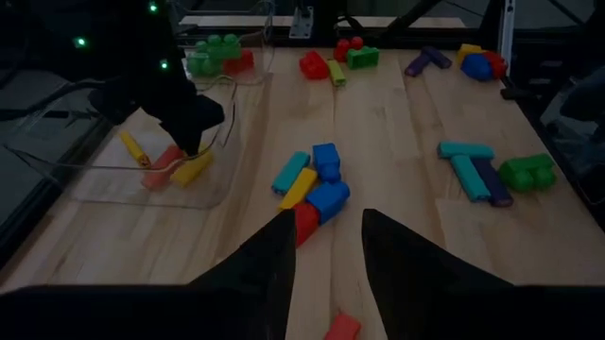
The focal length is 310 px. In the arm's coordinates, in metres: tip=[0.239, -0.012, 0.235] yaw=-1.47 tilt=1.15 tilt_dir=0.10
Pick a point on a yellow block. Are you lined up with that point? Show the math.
Yellow block: at (301, 188)
Spot straight below the gripper: below the picture
Error right in the picture ≈ -0.016 m
Error up in the picture ≈ 0.218 m
Picture right, in the arm's axes = (cos(yaw), sin(yaw)) = (cos(-1.47), sin(-1.47)) = (0.101, -0.995)
Picture up, in the arm's axes = (-sin(yaw), cos(yaw)) = (0.995, 0.101)
Move = error right × picture right + error up × picture up = -0.016 × (0.101, -0.995) + 0.218 × (0.995, 0.101) = (0.215, 0.038) m
New position = tip + move = (0.239, -0.012) + (0.215, 0.038) = (0.454, 0.026) m
Length of the move = √(0.215² + 0.038²) = 0.218 m
Lined up (within 0.02 m)? 0.218 ≥ 0.02, so no
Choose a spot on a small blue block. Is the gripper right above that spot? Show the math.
Small blue block: at (299, 161)
Spot straight below the gripper: below the picture
Error right in the picture ≈ -0.020 m
Error up in the picture ≈ 0.270 m
Picture right, in the arm's axes = (cos(yaw), sin(yaw)) = (cos(-1.47), sin(-1.47)) = (0.101, -0.995)
Picture up, in the arm's axes = (-sin(yaw), cos(yaw)) = (0.995, 0.101)
Move = error right × picture right + error up × picture up = -0.020 × (0.101, -0.995) + 0.270 × (0.995, 0.101) = (0.267, 0.047) m
New position = tip + move = (0.239, -0.012) + (0.267, 0.047) = (0.506, 0.035) m
Length of the move = √(0.267² + 0.047²) = 0.271 m
Lined up (within 0.02 m)? 0.271 ≥ 0.02, so no
